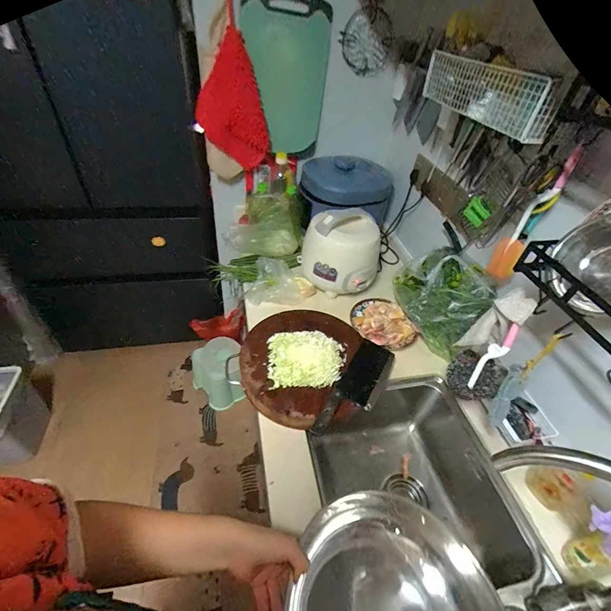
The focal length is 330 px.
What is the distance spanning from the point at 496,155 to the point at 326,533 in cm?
83.0

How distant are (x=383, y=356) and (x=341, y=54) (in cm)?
92.1

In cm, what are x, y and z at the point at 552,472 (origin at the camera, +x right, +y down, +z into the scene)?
(46.6, 31.5, 61.7)

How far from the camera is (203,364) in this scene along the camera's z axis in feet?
5.339

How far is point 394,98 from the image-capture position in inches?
43.87

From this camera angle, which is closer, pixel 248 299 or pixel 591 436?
pixel 591 436

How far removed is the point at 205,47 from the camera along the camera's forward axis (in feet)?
2.880

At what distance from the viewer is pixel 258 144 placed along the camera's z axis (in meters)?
1.118

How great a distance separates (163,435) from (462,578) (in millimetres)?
1443

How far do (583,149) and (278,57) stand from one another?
81.9 cm

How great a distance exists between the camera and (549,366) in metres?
0.711

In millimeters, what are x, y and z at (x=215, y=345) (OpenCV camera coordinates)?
(-447, 200, 1627)

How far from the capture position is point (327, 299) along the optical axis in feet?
3.337

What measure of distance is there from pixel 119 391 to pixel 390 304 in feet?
4.868

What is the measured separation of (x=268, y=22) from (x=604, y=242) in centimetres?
92.3

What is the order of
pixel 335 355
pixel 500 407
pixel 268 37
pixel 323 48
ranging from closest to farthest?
pixel 500 407
pixel 335 355
pixel 268 37
pixel 323 48

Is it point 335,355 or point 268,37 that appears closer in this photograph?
point 335,355

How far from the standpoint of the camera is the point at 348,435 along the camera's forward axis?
35.65 inches

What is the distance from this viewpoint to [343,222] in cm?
92.4

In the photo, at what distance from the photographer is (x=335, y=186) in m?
1.094

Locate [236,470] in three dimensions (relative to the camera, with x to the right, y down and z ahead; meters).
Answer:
(-0.298, 0.715, 1.421)

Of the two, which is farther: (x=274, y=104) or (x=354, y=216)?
(x=274, y=104)

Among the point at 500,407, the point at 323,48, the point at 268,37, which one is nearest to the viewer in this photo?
the point at 500,407
